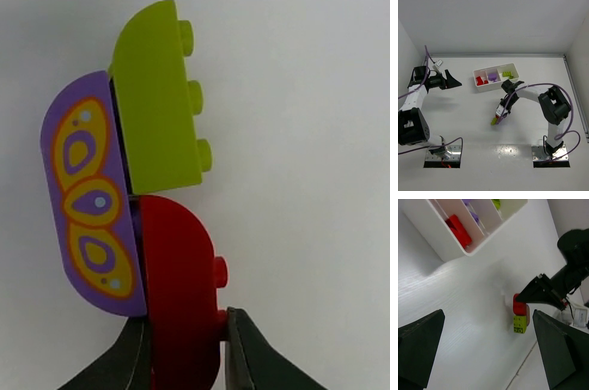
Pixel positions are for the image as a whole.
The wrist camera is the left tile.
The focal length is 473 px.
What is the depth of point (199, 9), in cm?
16.5
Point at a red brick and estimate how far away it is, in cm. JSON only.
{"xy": [174, 262], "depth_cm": 12.3}
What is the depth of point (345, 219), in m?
0.200
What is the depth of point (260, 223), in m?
0.186
